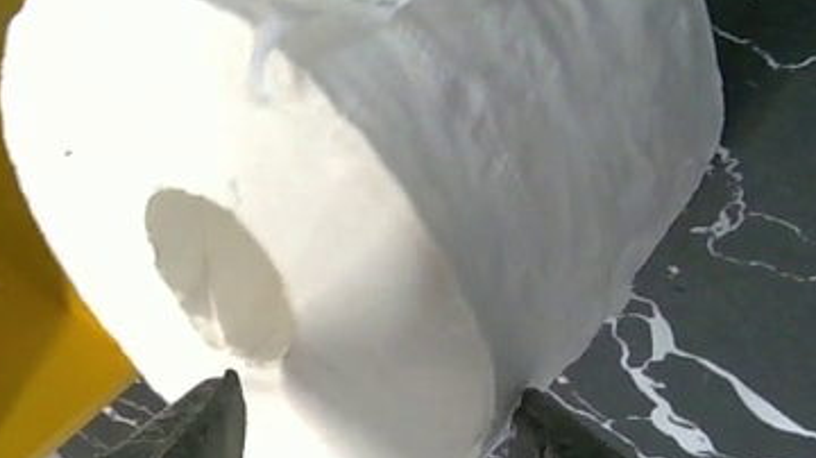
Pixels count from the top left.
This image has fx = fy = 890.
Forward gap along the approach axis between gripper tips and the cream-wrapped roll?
0.8 cm
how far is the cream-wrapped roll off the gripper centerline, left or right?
left by 0.1 cm
